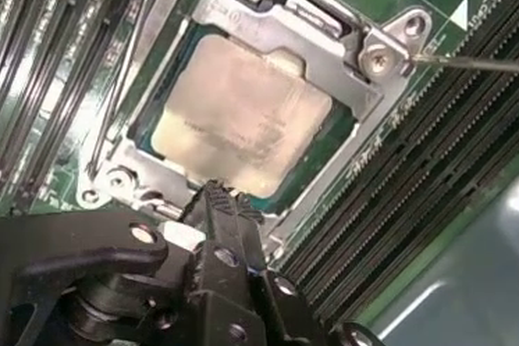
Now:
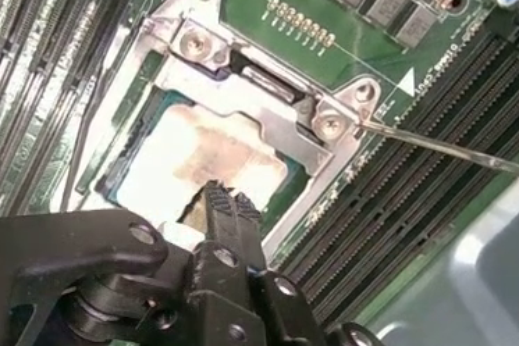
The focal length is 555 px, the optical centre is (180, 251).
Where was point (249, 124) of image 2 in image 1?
[292, 61]
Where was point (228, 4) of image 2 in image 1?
out of view
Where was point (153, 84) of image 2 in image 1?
[190, 18]
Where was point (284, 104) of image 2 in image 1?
[330, 39]
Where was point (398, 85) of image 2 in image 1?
[450, 17]
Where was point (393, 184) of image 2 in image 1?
[441, 128]
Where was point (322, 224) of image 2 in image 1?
[365, 174]
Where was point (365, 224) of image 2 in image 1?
[411, 172]
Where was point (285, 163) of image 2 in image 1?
[330, 104]
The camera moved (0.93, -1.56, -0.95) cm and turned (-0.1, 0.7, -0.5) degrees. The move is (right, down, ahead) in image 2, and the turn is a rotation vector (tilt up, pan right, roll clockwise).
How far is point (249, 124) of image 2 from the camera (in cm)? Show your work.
Same point in image 1: (292, 61)
Lens distortion: small
Corrected for the turn = (292, 61) rotated by (0.1, -0.7, 0.5) degrees = (287, 61)
Parallax in y = 61 − 124 = -63 px
Pixels from centre = 61 − 251 = -190 px
Depth = (focal length × move down − pixels from centre × move ahead) ÷ parallax = (555 × (-1.56) − (-190) × (-0.95)) ÷ (-63) = (-865.8 − 180.5) ÷ (-63) = -1046.3 ÷ (-63) = 16.6 cm
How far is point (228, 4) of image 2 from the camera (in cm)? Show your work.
Same point in image 1: out of view, so can't triangulate
Estimated depth ≈ 14.9 cm
